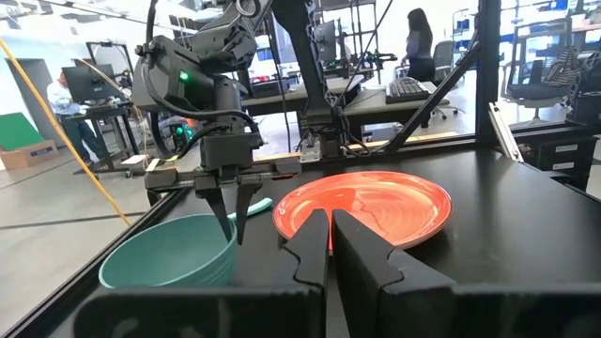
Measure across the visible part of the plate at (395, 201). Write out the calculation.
Physical size ≈ 26.1 cm
Edges: (281, 200), (449, 214)
Size in the image = √((449 − 281)² + (214 − 200)²) = 169 px
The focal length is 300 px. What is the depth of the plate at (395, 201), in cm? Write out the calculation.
Depth = focal length × physical size ÷ size in the image = 300 × 26.1 ÷ 169 = 46.3 cm
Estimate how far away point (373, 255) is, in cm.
7.0
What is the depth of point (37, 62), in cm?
448.3
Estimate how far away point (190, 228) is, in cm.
42.2
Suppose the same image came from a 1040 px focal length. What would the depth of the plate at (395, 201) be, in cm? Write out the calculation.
Depth = focal length × physical size ÷ size in the image = 1040 × 26.1 ÷ 169 = 160.6 cm
